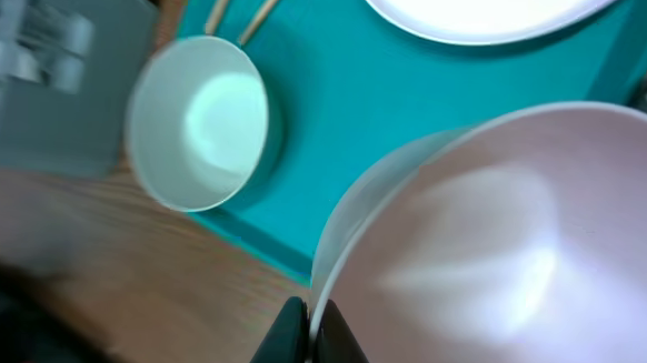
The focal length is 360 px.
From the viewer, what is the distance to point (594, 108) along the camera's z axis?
0.304 ft

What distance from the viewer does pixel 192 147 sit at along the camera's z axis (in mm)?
295

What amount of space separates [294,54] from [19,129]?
214 mm

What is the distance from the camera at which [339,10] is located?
0.259 meters

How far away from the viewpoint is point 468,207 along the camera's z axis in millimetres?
131

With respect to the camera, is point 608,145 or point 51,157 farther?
point 51,157

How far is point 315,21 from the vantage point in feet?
0.872

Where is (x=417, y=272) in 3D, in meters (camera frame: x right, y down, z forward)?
(0.034, 0.034, 0.134)

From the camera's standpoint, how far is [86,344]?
34.4 cm

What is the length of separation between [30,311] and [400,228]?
16.08 inches

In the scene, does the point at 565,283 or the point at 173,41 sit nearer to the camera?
the point at 565,283

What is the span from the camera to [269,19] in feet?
0.915

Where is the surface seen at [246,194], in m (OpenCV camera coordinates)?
(-0.061, 0.011, 0.282)

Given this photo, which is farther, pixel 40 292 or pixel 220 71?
pixel 40 292

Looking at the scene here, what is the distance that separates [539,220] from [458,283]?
0.037 metres

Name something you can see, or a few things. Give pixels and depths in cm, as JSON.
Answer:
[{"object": "white bowl", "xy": [490, 254], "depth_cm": 13.6}]

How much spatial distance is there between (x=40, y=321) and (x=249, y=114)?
0.992ft

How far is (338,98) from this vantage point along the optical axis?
0.848 feet
